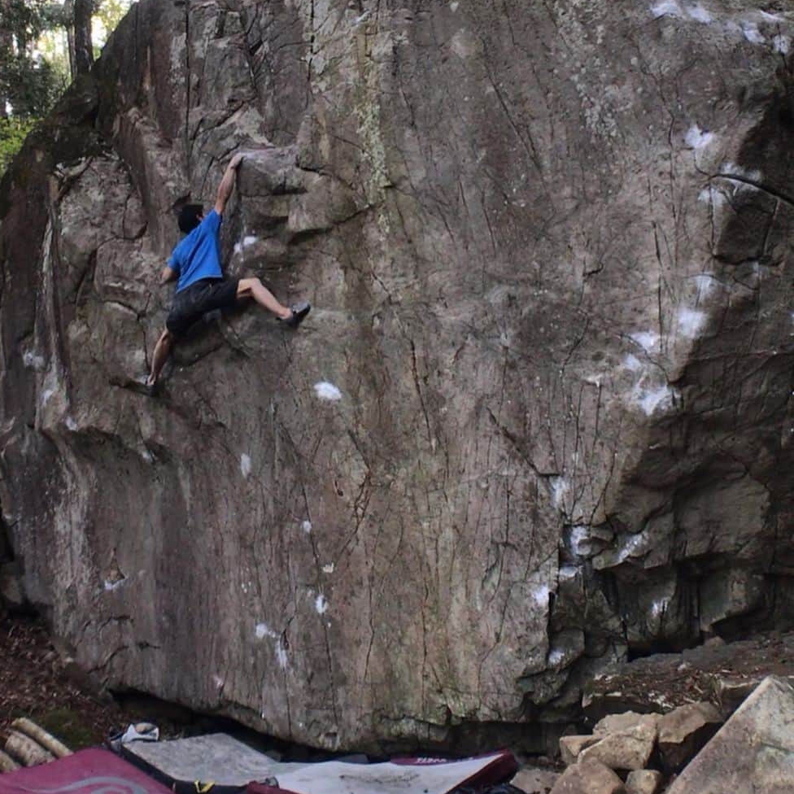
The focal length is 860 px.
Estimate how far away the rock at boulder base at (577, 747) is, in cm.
489.8
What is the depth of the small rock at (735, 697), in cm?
461.3
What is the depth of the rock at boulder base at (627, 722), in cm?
476.6
